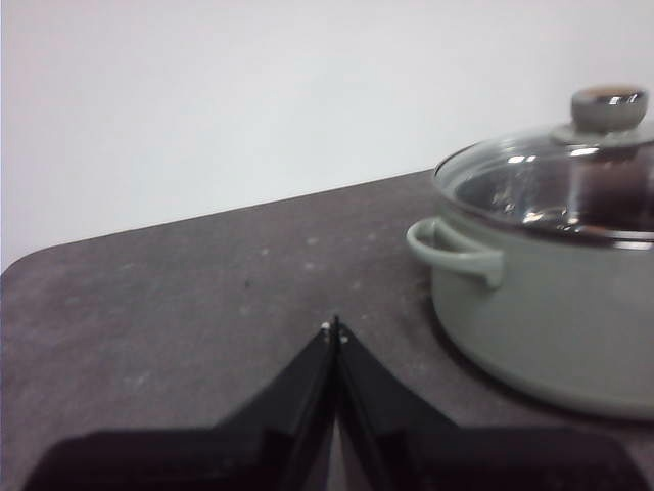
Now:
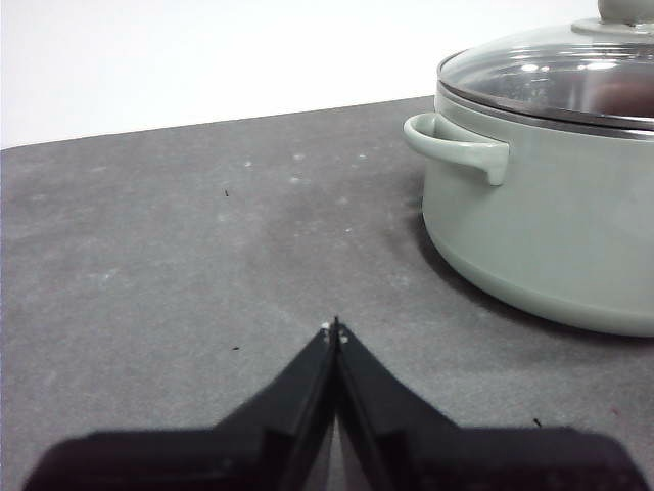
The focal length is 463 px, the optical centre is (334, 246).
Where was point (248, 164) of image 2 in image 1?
[265, 252]
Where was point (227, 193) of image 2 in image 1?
[247, 285]
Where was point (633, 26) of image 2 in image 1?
[605, 134]
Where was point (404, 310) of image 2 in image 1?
hidden
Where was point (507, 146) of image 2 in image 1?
[501, 254]
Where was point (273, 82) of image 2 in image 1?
[284, 169]
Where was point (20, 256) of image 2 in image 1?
[59, 363]
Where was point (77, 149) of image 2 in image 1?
[105, 247]
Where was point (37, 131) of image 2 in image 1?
[68, 231]
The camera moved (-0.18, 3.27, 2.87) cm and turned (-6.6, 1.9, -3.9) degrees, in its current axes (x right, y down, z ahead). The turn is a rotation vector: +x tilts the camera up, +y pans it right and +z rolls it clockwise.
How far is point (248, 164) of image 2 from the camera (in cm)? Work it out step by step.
Match in image 1: (265, 252)
Lens distortion: small
With the camera's turn undone = (265, 252) rotated by (6.6, -1.9, 3.9) degrees = (250, 193)
Parallax in y = 193 - 164 = 29 px
Pixels from centre = 193 - 246 = -53 px
Depth = (focal length * move down - pixels from centre * move ahead) / parallax = (463 * 3.27 - (-53) * 2.87) / 29 = (1514.01 - (-152.11)) / 29 = 1666.12 / 29 = 57.5 cm
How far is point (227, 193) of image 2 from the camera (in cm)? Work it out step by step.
Match in image 1: (247, 285)
Lens distortion: small
With the camera's turn undone = (247, 285) rotated by (6.6, -1.9, 3.9) degrees = (231, 225)
Parallax in y = 225 - 193 = 32 px
Pixels from centre = 225 - 246 = -21 px
Depth = (focal length * move down - pixels from centre * move ahead) / parallax = (463 * 3.27 - (-21) * 2.87) / 32 = (1514.01 - (-60.27)) / 32 = 1574.28 / 32 = 49.2 cm
